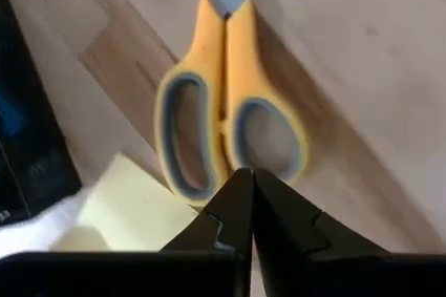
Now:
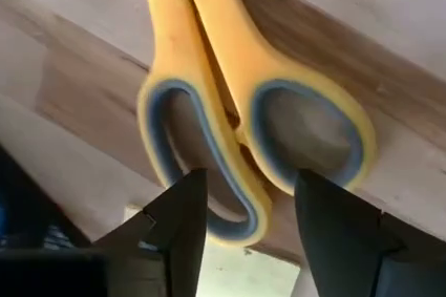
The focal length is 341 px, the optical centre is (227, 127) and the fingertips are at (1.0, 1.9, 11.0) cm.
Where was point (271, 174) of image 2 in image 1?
[235, 161]
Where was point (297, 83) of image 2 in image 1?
[273, 106]
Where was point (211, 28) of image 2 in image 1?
[231, 52]
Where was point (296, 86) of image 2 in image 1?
[272, 108]
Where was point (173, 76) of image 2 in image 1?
[194, 72]
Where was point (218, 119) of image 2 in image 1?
[214, 111]
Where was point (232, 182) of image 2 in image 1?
[206, 159]
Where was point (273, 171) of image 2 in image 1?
[237, 159]
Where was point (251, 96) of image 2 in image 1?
[241, 103]
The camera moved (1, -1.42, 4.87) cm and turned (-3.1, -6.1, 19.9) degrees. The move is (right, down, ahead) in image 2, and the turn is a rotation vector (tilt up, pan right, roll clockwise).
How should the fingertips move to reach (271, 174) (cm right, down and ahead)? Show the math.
Match in image 1: (235, 161)
Lens distortion: small
Without the rotation = (235, 161) rotated by (3.1, 6.1, -19.9) degrees = (279, 132)
Parallax in y = 132 - 174 = -42 px
Pixels from centre = 132 - 127 = 5 px
Depth = (focal length * move down - pixels from centre * move ahead) / parallax = (341 * (-1.42) - 5 * 4.87) / (-42) = (-484.22 - 24.35) / (-42) = -508.57 / (-42) = 12.1 cm
Right of the camera = (x - centre x) * depth / focal length = (271 - 227) * 12.1 / 341 = 1.6 cm
Down from the camera = (y - centre y) * depth / focal length = (174 - 127) * 12.1 / 341 = 1.7 cm
From the fingertips = (right, down, depth) - fingertips = (1.6, 1.7, 12.1) - (1.0, 1.9, 11.0) = (0.6, -0.2, 1.1) cm
Between the fingers? maybe
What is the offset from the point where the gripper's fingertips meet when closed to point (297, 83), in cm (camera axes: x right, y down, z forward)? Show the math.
Match in image 1: (273, 106)
Lens distortion: small
Without the rotation = (273, 106) rotated by (3.1, 6.1, -19.9) degrees = (297, 66)
Parallax in y = 66 - 83 = -17 px
Pixels from centre = 66 - 127 = -61 px
Depth = (focal length * move down - pixels from centre * move ahead) / parallax = (341 * (-1.42) - (-61) * 4.87) / (-17) = (-484.22 - (-297.07)) / (-17) = -187.15 / (-17) = 11.0 cm
Right of the camera = (x - centre x) * depth / focal length = (297 - 227) * 11.0 / 341 = 2.3 cm
Down from the camera = (y - centre y) * depth / focal length = (83 - 127) * 11.0 / 341 = -1.4 cm
From the fingertips = (right, down, depth) - fingertips = (2.3, -1.4, 11.0) - (1.0, 1.9, 11.0) = (1.3, -3.3, 0.0) cm
Between the fingers? no
